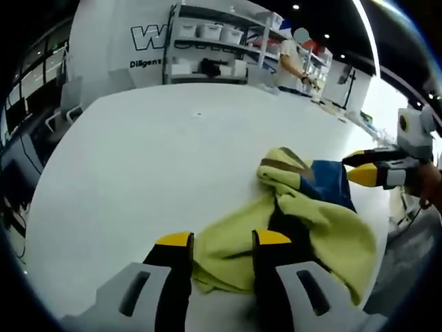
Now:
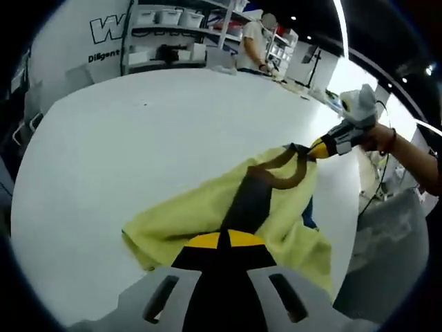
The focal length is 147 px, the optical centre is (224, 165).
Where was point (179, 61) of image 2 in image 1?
[220, 76]
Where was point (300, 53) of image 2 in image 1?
[336, 73]
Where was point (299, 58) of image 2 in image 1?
[335, 78]
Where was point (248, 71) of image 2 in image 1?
[289, 91]
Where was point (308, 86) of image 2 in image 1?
[344, 107]
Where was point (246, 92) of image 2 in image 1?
[289, 111]
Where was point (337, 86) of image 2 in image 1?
[371, 107]
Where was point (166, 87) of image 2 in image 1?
[214, 100]
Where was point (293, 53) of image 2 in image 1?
[328, 73]
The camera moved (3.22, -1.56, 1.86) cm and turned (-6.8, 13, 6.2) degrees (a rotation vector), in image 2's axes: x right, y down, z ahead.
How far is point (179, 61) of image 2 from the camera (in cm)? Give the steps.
Same point in image 1: (220, 76)
Lens distortion: too large to triangulate
Depth ~ 166.0 cm
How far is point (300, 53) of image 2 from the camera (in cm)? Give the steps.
Same point in image 1: (336, 73)
Lens distortion: too large to triangulate
Depth ~ 356.0 cm
